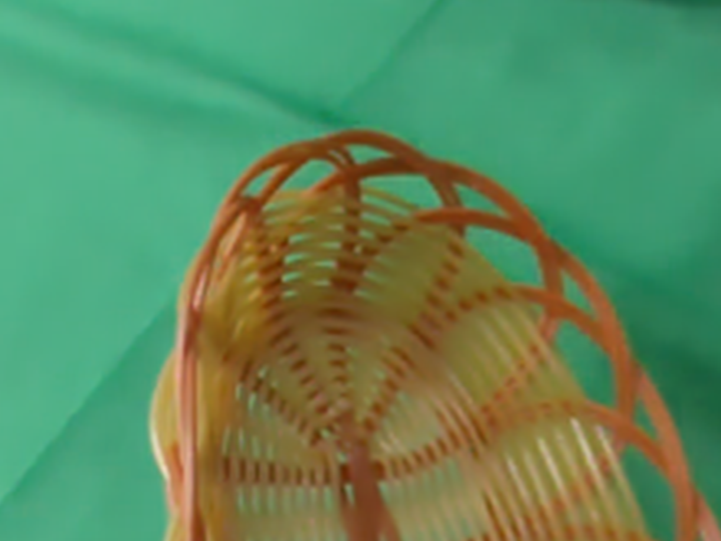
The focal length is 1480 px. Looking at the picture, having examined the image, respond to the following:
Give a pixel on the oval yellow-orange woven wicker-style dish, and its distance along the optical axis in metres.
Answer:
(424, 404), 0.253 metres

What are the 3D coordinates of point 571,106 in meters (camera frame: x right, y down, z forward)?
(0.058, -0.045, 0.415)

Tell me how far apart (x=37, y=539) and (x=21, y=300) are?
74mm

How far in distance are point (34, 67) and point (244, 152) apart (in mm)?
77

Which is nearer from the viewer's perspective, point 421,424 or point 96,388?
point 421,424

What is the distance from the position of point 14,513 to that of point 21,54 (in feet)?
0.475

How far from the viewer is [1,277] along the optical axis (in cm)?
46.3

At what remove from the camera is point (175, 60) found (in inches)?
17.57

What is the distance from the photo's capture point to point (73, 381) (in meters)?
0.456

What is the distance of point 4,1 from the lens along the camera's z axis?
462 mm

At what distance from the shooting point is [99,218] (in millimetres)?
454

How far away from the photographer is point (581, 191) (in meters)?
0.414

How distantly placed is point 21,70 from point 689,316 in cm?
21.6

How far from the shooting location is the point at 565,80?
415 millimetres

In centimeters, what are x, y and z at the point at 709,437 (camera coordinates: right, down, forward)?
(9.1, 4.4, 40.6)

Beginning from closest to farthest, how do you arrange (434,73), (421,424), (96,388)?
(421,424), (434,73), (96,388)

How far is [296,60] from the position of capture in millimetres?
436
